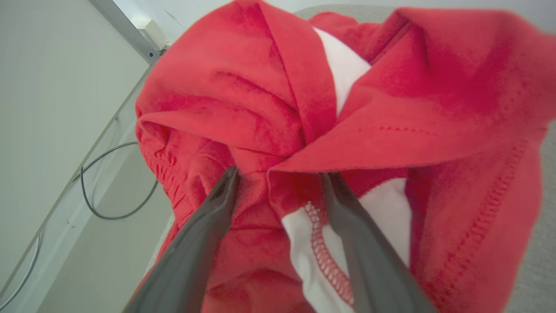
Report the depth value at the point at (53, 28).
About 408 millimeters
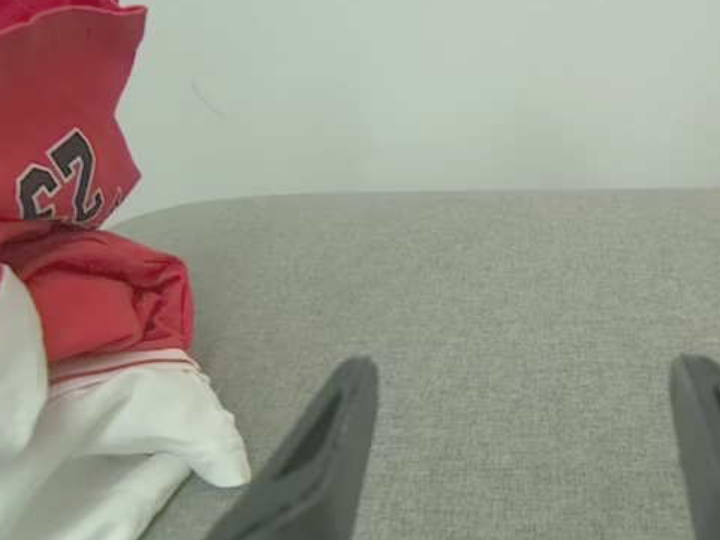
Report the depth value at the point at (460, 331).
About 309 millimeters
